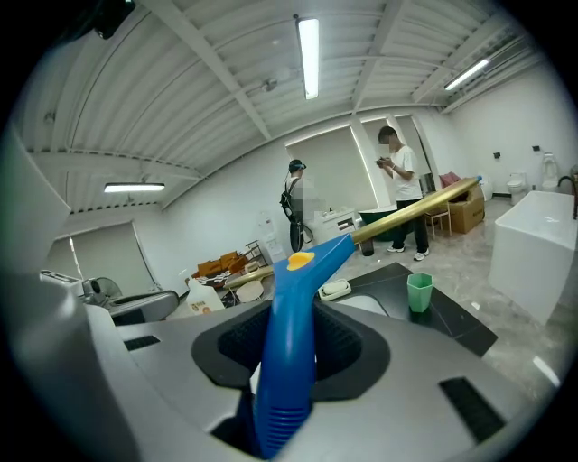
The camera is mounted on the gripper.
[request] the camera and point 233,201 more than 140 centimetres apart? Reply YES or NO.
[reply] YES.
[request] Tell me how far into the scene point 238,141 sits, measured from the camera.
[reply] 253 centimetres.
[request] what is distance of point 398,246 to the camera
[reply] 189 centimetres.
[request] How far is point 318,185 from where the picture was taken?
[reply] 298 centimetres.
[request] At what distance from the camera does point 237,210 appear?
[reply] 320 centimetres.
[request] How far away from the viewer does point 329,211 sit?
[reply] 301 centimetres.
